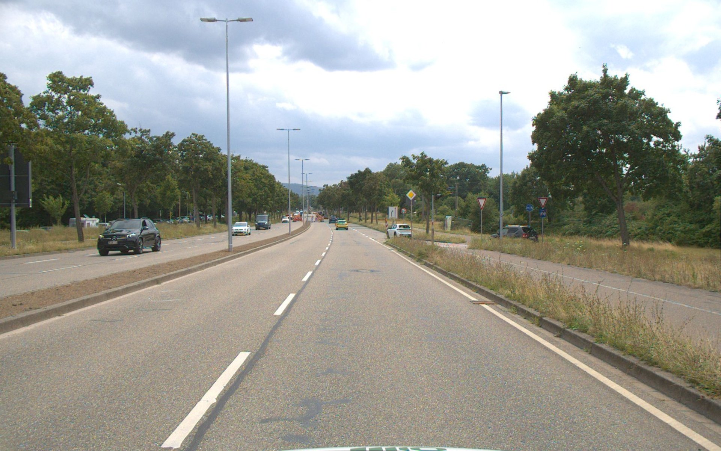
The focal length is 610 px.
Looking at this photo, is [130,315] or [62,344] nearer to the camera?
[62,344]

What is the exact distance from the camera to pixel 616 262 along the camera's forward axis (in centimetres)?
1746

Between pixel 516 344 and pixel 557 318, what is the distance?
1.62 meters

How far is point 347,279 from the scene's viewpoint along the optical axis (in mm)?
16643

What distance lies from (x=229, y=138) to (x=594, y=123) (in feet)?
73.0

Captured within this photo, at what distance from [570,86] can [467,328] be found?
116 ft

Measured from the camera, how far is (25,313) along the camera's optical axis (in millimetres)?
8897

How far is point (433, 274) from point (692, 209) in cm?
6378

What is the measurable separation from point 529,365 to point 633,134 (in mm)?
34459

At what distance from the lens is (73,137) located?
129 feet

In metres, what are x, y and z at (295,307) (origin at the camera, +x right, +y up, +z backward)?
(-1.26, -1.47, -10.86)

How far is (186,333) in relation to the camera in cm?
831

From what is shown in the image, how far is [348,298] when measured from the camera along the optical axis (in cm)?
1222

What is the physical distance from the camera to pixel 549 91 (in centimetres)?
4260

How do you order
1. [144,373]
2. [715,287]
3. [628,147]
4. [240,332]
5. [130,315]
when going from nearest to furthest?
[144,373], [240,332], [130,315], [715,287], [628,147]

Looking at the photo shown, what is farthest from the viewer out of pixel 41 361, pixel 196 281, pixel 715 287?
pixel 196 281

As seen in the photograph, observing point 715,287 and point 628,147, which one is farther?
point 628,147

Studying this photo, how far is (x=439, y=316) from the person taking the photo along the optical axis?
398 inches

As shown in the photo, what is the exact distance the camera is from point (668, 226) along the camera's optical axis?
69.6 meters

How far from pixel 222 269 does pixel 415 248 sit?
10.5 meters

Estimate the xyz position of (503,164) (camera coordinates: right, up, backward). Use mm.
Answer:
(7829, 3108, -34713)

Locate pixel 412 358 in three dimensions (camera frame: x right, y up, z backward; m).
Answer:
(0.53, -1.50, -7.01)
